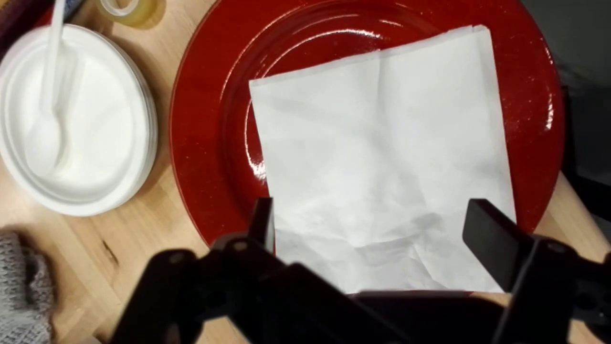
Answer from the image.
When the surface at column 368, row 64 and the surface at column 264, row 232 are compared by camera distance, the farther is the surface at column 368, row 64.
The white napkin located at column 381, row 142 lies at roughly 24.5 centimeters from the camera.
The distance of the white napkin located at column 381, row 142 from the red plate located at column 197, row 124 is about 13.6 centimeters.
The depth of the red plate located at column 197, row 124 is 26.3 centimeters.
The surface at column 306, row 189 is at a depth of 26.2 centimeters.
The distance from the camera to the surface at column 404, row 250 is 24.7 centimeters.
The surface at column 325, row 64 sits 24.5 centimeters from the camera.
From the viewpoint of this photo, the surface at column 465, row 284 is 23.2 centimeters away.
